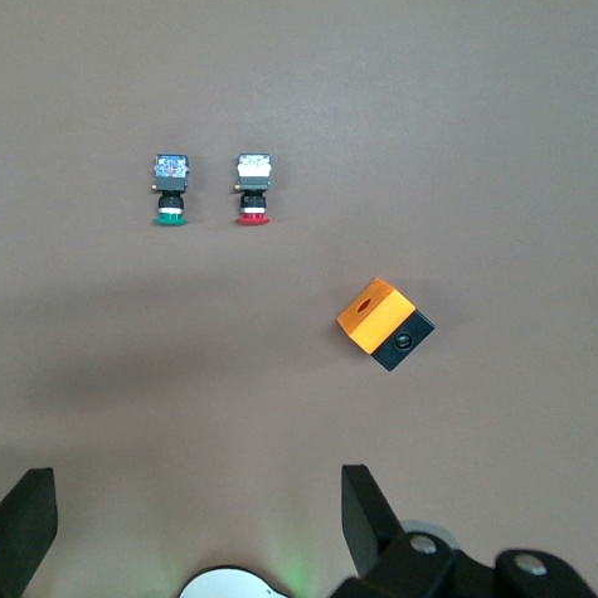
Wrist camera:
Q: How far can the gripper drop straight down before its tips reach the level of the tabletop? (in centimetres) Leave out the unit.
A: 44.1
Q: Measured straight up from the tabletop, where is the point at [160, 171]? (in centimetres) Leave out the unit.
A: 2.8
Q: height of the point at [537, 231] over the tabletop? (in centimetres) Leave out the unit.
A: 0.0
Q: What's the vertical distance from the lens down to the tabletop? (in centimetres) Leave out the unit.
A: 58.7
